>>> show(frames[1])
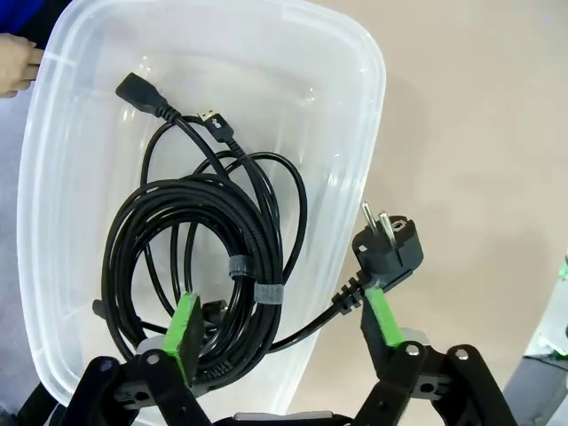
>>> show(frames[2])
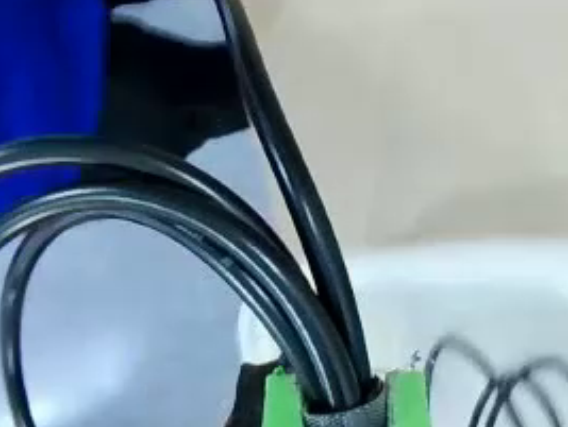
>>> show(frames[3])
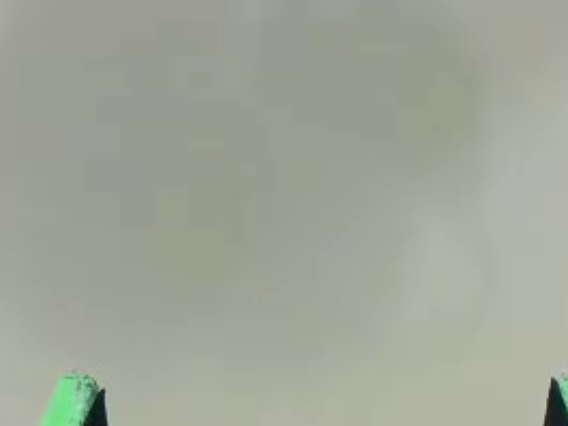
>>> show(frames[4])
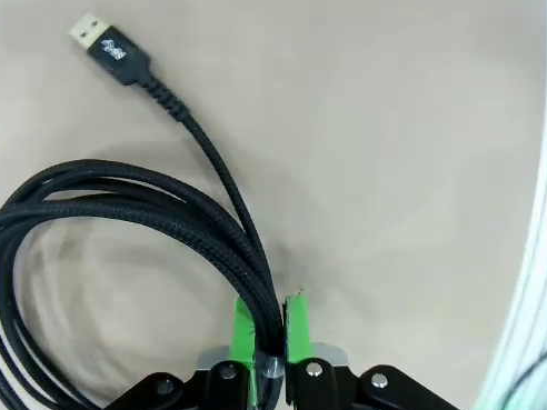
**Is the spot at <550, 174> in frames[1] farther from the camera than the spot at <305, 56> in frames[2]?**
no

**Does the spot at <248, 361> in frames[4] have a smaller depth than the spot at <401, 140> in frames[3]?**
yes

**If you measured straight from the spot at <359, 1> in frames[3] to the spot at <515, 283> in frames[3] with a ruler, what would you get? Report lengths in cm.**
15.6 centimetres

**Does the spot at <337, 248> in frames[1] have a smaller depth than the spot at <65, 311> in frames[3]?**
yes

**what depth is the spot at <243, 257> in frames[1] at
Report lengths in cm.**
18.8 centimetres

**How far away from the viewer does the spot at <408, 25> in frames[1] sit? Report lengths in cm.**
25.0 centimetres

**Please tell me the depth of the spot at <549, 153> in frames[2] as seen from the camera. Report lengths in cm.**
43.0 centimetres

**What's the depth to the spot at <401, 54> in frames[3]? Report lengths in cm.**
36.9 centimetres

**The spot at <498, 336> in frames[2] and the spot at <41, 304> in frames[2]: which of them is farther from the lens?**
the spot at <41, 304> in frames[2]

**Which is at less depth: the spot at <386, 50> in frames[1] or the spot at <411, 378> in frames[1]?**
the spot at <411, 378> in frames[1]

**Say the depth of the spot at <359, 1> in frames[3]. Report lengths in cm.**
37.7 centimetres

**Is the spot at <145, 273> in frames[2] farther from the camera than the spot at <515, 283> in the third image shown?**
yes

